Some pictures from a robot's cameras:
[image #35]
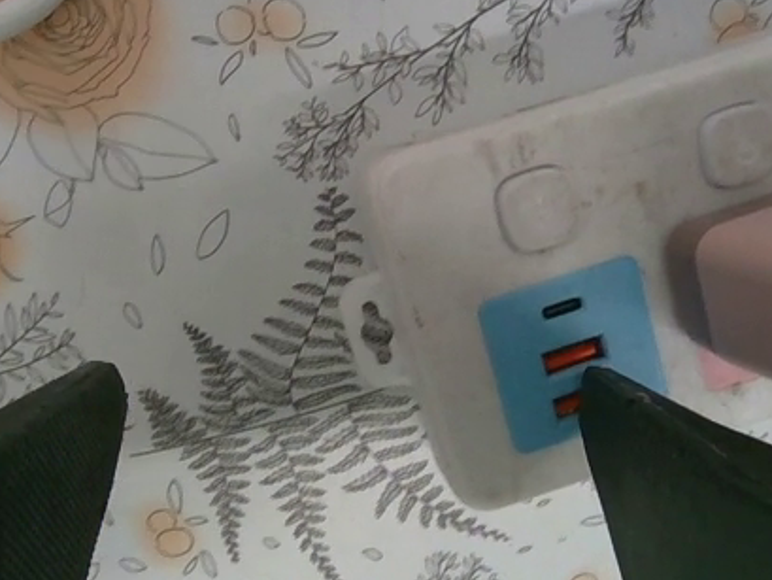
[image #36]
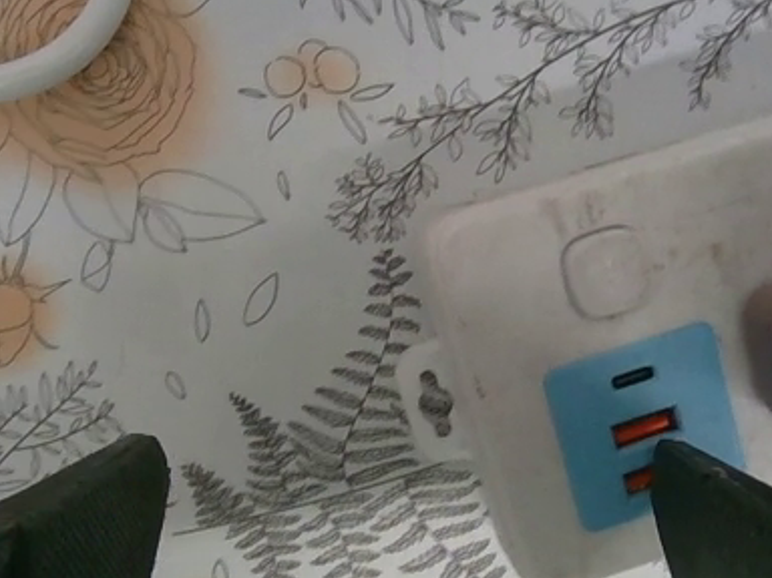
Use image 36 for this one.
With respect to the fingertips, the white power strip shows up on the right side of the frame.
